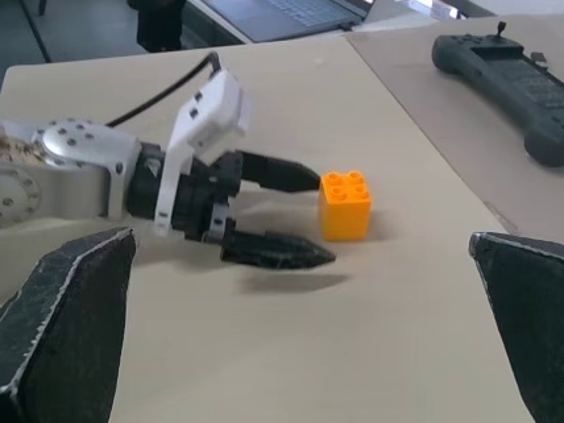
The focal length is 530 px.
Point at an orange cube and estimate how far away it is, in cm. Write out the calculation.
Position in the image: (347, 204)
Opposite edges: (345, 173), (345, 240)
Size in pixels = 240 - 173 = 67 px
Actual size ≈ 4.7 cm
Distance from the camera = focal length · actual size / size in pixels = 530 · 4.7 / 67 = 37.2 cm
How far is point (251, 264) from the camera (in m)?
0.339
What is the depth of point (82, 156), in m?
0.315
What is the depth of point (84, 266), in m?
0.078
